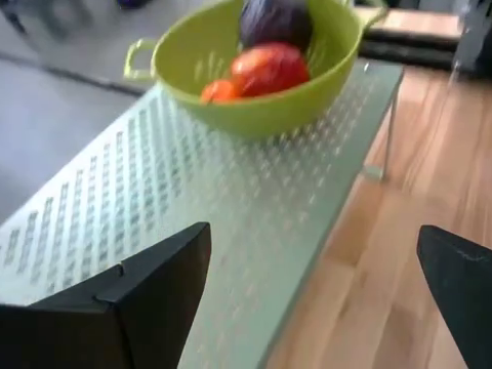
[request] The gripper needs to line up with the red fruit at pixel (269, 68); what side-to-side move does that take? A rough figure will do.
[reply] About 0.02 m left.
[request] How much more must the gripper move forward for its fingers to be level with the red fruit at pixel (269, 68)? A rough figure will do.
[reply] About 0.14 m, forward only.
